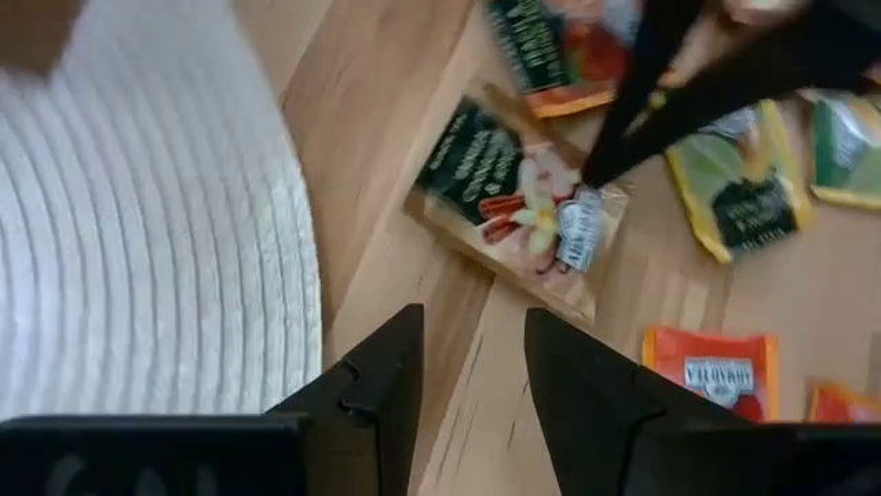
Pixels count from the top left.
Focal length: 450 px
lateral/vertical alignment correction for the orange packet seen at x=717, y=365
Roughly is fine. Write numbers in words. Ten centimetres right, then five centimetres down
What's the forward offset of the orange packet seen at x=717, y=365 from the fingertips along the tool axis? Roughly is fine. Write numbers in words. Five centimetres
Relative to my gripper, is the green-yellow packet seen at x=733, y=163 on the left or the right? Right
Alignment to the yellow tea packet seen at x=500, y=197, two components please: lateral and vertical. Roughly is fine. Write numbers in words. One centimetre right, then two centimetres up
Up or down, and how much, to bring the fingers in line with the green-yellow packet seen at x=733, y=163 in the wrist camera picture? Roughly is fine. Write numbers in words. Three centimetres up
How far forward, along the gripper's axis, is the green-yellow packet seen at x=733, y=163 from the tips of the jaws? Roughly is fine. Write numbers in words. Nine centimetres
